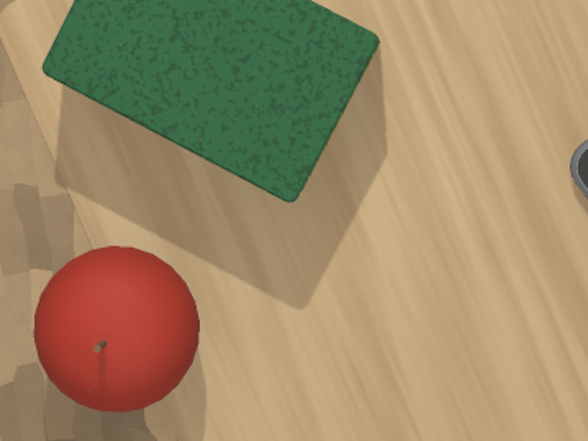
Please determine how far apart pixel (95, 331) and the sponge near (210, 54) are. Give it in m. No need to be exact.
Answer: 0.10
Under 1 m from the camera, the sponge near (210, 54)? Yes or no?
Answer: Yes
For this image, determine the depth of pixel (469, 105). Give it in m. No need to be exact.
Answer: 0.58
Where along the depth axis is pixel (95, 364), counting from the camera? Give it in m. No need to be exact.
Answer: 0.54
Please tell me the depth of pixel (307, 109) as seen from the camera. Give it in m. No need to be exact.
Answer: 0.54
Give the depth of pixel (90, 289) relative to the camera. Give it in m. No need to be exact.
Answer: 0.54
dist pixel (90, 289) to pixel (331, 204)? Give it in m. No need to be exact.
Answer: 0.10
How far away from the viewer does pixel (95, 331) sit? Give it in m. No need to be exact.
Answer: 0.54
